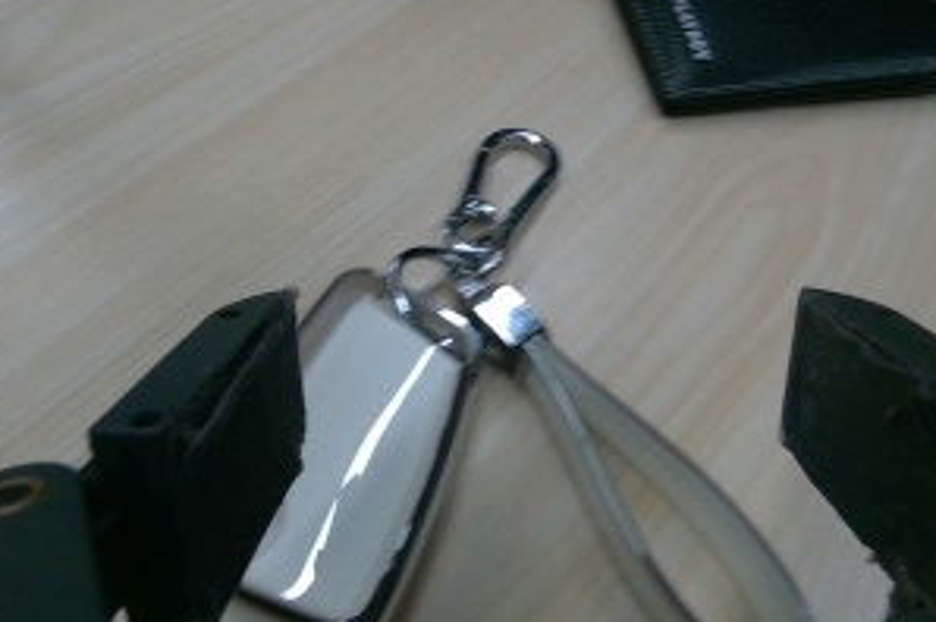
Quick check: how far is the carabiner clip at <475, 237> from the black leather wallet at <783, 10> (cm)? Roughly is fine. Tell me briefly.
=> Straight line: 12 centimetres.
